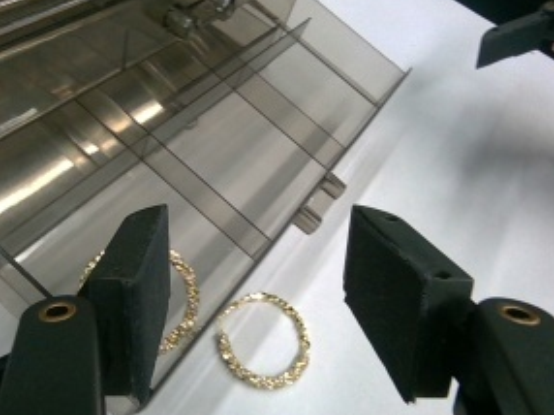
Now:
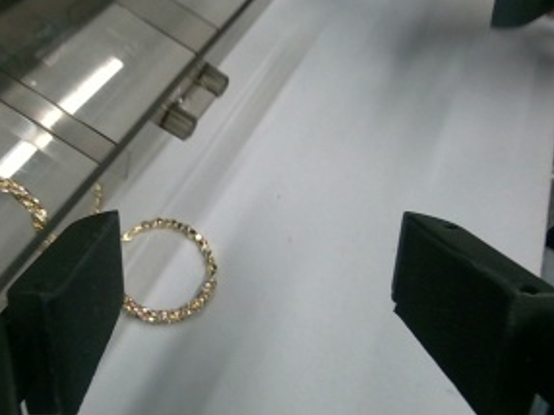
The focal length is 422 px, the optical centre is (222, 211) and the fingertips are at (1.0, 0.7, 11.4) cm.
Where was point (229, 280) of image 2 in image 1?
[320, 358]
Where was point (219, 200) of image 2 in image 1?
[313, 283]
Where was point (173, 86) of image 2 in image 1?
[309, 195]
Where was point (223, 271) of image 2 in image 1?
[316, 349]
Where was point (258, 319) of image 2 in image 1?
[342, 397]
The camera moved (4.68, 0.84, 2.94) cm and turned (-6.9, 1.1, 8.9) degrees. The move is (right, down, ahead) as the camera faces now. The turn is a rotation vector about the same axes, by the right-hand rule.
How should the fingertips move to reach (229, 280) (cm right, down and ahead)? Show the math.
Match in image 1: (320, 358)
Lens distortion: small
Without the rotation = (320, 358) rotated by (6.9, -1.1, -8.9) degrees = (326, 287)
Disparity in x = 326 - 229 = 97 px
Pixels from centre = 326 - 222 = 104 px
Depth = (focal length * move right - pixels from centre * move ahead) / disparity = (422 * 4.68 - 104 * 2.94) / 97 = (1974.96 - 305.76) / 97 = 1669.2 / 97 = 17.2 cm
Right of the camera = (x - centre x) * depth / focal length = (229 - 222) * 17.2 / 422 = 0.3 cm
Down from the camera = (y - centre y) * depth / focal length = (280 - 211) * 17.2 / 422 = 2.8 cm
Offset = (right, down, depth) - fingertips = (0.3, 2.8, 17.2) - (1.0, 0.7, 11.4) = (-0.7, 2.1, 5.8) cm
Between the fingers? no
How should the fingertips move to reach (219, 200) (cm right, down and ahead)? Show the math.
Match in image 1: (313, 283)
Lens distortion: small
Without the rotation = (313, 283) rotated by (6.9, -1.1, -8.9) degrees = (310, 218)
Disparity in x = 310 - 219 = 91 px
Pixels from centre = 310 - 222 = 88 px
Depth = (focal length * move right - pixels from centre * move ahead) / disparity = (422 * 4.68 - 88 * 2.94) / 91 = (1974.96 - 258.72) / 91 = 1716.24 / 91 = 18.9 cm
Right of the camera = (x - centre x) * depth / focal length = (219 - 222) * 18.9 / 422 = -0.1 cm
Down from the camera = (y - centre y) * depth / focal length = (200 - 211) * 18.9 / 422 = -0.5 cm
Offset = (right, down, depth) - fingertips = (-0.1, -0.5, 18.9) - (1.0, 0.7, 11.4) = (-1.1, -1.2, 7.5) cm
Between the fingers? no
